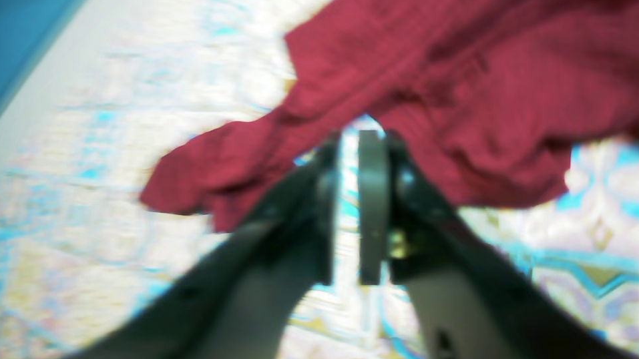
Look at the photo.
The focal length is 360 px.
<question>Can you measure the spot at pixel (350, 290) to the spot at pixel (324, 79), in millimetres? Return JSON.</question>
<answer>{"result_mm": 181}</answer>
<question>Find the depth of the spot at pixel (378, 357). Report lengths in millimetres. Return JSON.</question>
<answer>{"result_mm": 253}</answer>
<question>Would you say the spot at pixel (350, 290) sits under 600 mm away from the camera? Return JSON.</question>
<answer>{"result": true}</answer>
<question>Compare the depth of the spot at pixel (466, 190) and the spot at pixel (16, 206). Which is farther? Return JSON.</question>
<answer>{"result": "spot at pixel (16, 206)"}</answer>
<question>Would you say the spot at pixel (584, 42) or the spot at pixel (324, 79) is farther from the camera? Return JSON.</question>
<answer>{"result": "spot at pixel (324, 79)"}</answer>
<question>Quick one: depth of the spot at pixel (573, 75), in millimetres? Return JSON.</question>
<answer>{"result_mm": 221}</answer>
<question>Work out how far the spot at pixel (16, 206) is from the spot at pixel (573, 75). Report lengths in millimetres. Return JSON.</question>
<answer>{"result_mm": 704}</answer>
